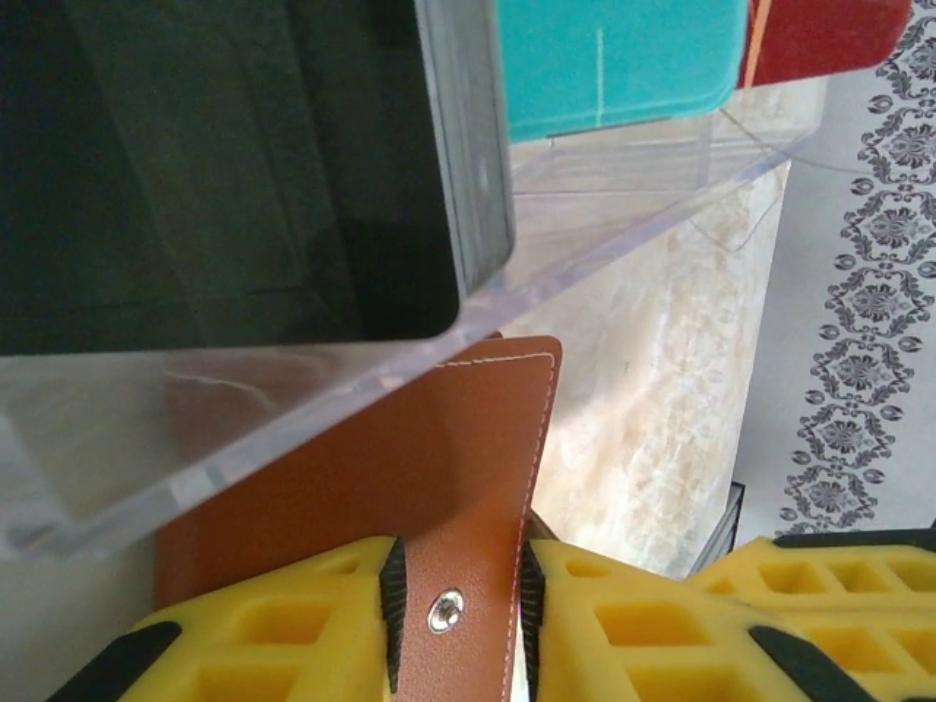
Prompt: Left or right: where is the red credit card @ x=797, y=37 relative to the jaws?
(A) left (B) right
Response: B

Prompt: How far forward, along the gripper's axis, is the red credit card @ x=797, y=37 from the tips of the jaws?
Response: 1.0 cm

